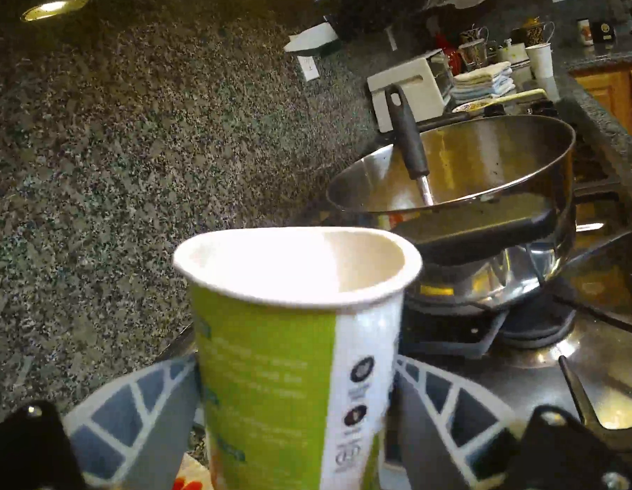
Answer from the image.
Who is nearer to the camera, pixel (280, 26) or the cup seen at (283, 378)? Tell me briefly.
The cup seen at (283, 378), it seems.

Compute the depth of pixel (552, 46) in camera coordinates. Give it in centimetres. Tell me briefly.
It's 160.3cm away.

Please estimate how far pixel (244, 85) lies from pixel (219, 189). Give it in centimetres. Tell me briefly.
Somewhere around 22.6cm.

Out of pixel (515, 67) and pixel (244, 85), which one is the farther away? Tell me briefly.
My answer is pixel (515, 67).

